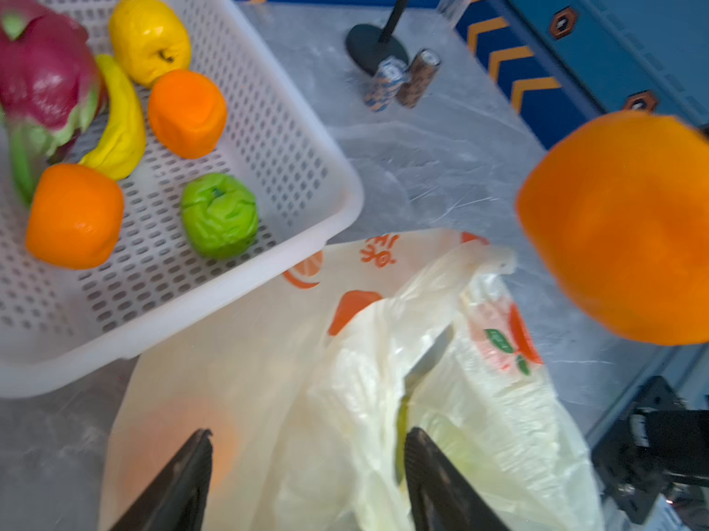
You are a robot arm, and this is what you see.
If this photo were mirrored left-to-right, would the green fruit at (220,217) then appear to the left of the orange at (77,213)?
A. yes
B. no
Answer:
A. yes
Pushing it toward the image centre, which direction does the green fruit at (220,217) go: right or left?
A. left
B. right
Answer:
B. right
